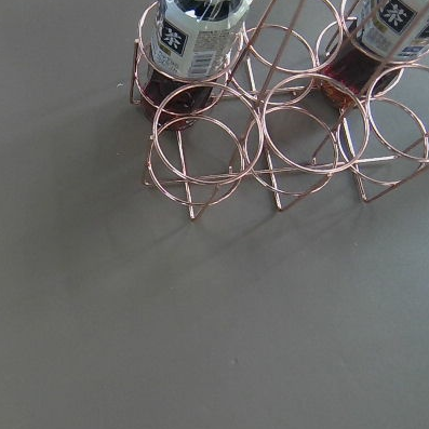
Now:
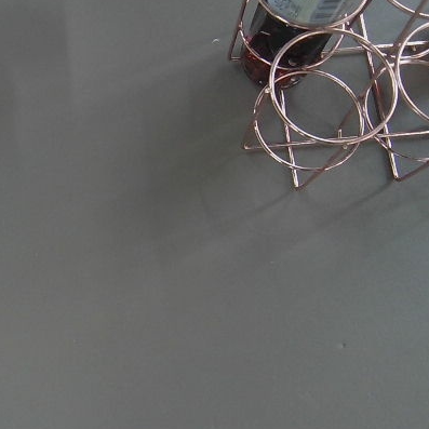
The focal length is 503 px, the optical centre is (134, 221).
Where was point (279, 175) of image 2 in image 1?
[177, 208]
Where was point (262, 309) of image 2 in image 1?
[162, 332]
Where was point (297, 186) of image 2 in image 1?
[193, 218]
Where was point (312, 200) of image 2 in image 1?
[207, 230]
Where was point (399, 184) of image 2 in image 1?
[282, 214]
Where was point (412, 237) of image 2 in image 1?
[294, 261]
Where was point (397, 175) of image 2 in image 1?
[279, 206]
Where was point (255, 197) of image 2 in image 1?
[156, 228]
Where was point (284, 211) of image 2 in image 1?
[182, 240]
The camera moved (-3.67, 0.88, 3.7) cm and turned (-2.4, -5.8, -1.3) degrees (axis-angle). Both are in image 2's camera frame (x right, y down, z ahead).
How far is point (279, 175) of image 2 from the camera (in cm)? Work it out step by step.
Same point in image 1: (177, 208)
Lens distortion: small
Without the rotation = (177, 208) rotated by (2.4, 5.8, 1.3) degrees = (230, 188)
Disparity in x = 230 - 279 = -49 px
Pixels from centre = 230 - 134 = 96 px
Depth = (focal length · move right - pixels from centre · move ahead) / disparity = (503 · (-3.67) - 96 · 3.7) / (-49) = (-1846.01 - 355.2) / (-49) = -2201.21 / (-49) = 44.9 cm
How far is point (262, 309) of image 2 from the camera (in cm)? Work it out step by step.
Same point in image 1: (162, 332)
Lens distortion: small
Without the rotation = (162, 332) rotated by (2.4, 5.8, 1.3) degrees = (211, 312)
Disparity in x = 211 - 262 = -51 px
Pixels from centre = 211 - 134 = 77 px
Depth = (focal length · move right - pixels from centre · move ahead) / disparity = (503 · (-3.67) - 77 · 3.7) / (-51) = (-1846.01 - 284.9) / (-51) = -2130.91 / (-51) = 41.8 cm
